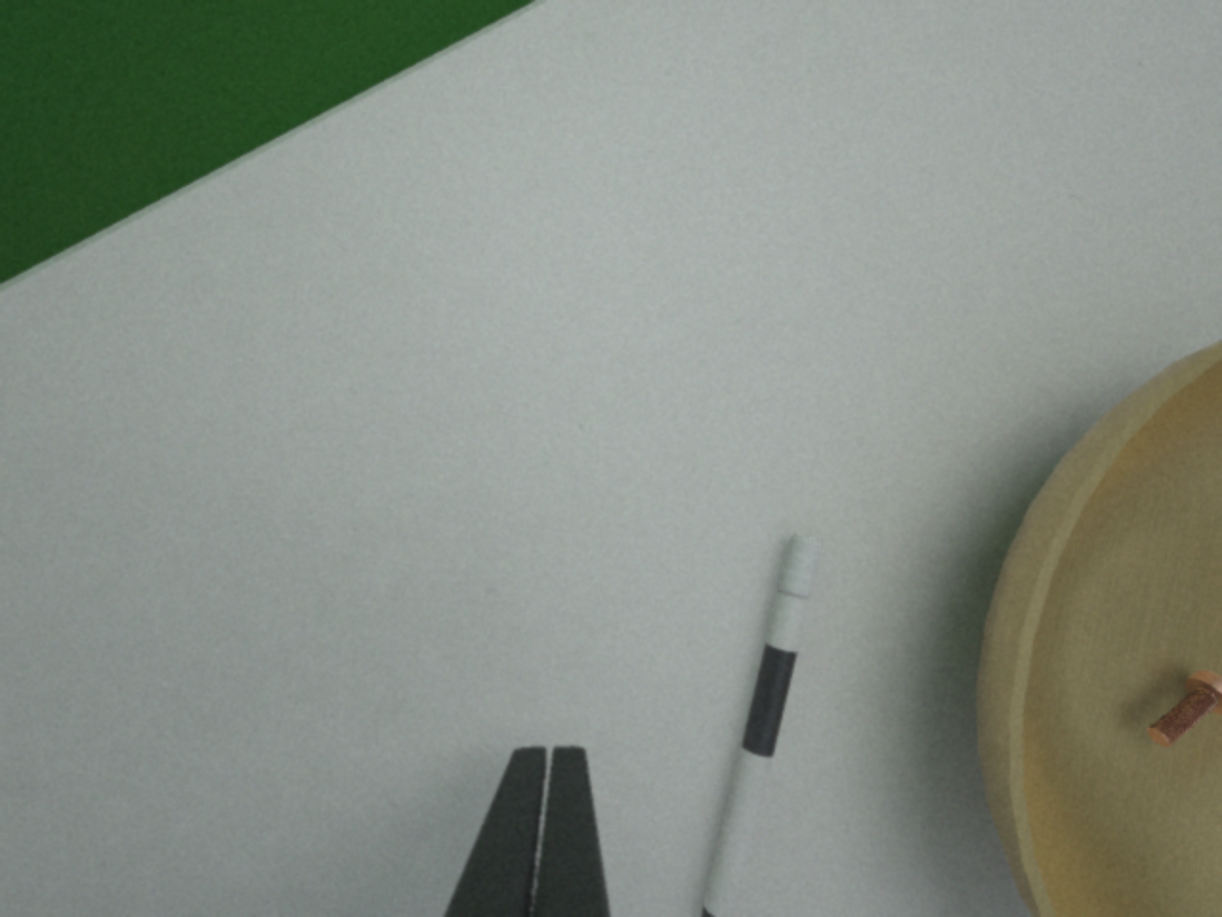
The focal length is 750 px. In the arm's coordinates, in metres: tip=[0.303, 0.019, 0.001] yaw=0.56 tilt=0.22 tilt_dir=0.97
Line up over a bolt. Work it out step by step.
Bolt: pixel (1190, 707)
Going straight down, the gripper lands at: (534, 710)
Error right in the image: about 0.171 m
Error up in the image: about -0.013 m
Image right, in the arm's axes = (cos(yaw), sin(yaw)) = (cos(0.56), sin(0.56)) = (0.847, 0.531)
Image up, in the arm's axes = (-sin(yaw), cos(yaw)) = (-0.531, 0.847)
Move = error right * image right + error up * image up = 0.171 * (0.847, 0.531) + (-0.013) * (-0.531, 0.847) = (0.152, 0.080) m
New position = tip + move = (0.303, 0.019) + (0.152, 0.080) = (0.455, 0.099) m
Distance to move = sqrt(0.152^2 + 0.080^2) = 0.172 m
Lined up to begin with (within 0.02 m)? 0.172 >= 0.02, so no
